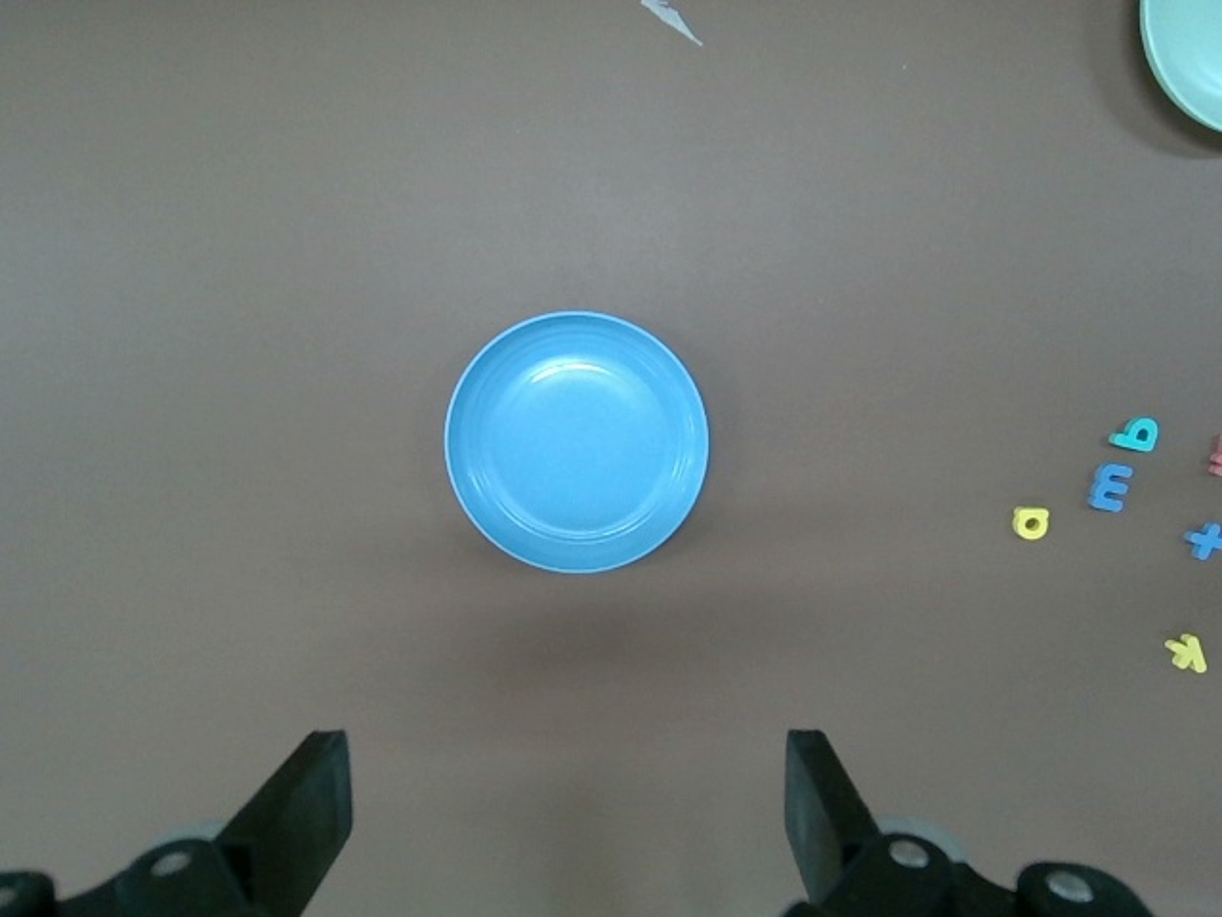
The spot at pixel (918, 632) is 0 cm above the tabletop.
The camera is 57 cm above the tabletop.
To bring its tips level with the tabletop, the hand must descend 42 cm.
